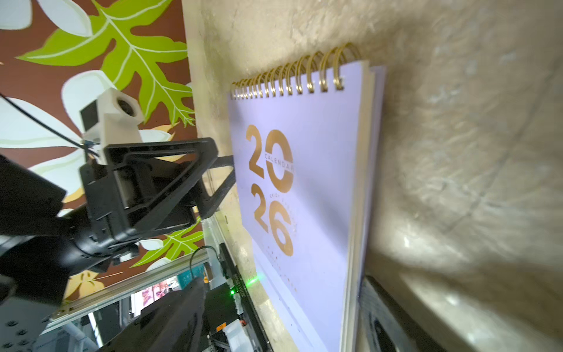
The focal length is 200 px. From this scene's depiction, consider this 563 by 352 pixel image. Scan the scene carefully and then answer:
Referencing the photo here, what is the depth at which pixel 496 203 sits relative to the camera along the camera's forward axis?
5.6 centimetres

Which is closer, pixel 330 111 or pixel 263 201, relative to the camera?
pixel 330 111

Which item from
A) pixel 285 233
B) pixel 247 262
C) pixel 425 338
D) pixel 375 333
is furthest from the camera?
pixel 247 262

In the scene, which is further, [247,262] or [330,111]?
[247,262]

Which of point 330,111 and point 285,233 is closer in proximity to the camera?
point 330,111

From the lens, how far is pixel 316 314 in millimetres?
138

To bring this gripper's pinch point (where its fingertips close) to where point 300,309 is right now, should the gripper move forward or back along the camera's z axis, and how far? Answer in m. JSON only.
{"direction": "forward", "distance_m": 0.066}

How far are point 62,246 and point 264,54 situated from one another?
23.8 cm

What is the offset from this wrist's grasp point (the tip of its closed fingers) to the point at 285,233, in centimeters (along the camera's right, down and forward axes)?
(0.3, -0.9, 5.7)

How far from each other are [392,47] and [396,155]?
0.036 metres

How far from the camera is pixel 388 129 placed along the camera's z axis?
7.7 centimetres

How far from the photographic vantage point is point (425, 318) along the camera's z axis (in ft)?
0.267

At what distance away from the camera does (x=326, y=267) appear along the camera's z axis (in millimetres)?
115

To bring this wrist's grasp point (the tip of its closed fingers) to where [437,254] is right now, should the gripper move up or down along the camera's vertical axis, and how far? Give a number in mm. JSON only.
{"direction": "up", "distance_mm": 24}

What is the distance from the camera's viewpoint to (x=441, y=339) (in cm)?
7.8

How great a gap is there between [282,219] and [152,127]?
41.0cm

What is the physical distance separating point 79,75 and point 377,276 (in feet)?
1.597

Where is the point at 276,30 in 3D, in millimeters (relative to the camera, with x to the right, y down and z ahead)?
(-2, -84, 123)

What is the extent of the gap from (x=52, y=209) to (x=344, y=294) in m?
0.251

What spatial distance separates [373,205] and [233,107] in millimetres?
153

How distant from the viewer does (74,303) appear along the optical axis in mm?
528

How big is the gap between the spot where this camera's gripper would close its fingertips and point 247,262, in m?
0.224

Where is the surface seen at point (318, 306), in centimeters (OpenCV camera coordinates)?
(2.6, 8.3, 13.4)

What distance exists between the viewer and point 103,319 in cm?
71.6

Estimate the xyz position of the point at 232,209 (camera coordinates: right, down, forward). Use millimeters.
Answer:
(-75, 50, 311)

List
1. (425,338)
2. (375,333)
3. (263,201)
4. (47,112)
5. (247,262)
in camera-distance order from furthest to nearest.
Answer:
(47,112) > (247,262) > (263,201) > (375,333) > (425,338)

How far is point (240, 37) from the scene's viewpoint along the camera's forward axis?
165mm
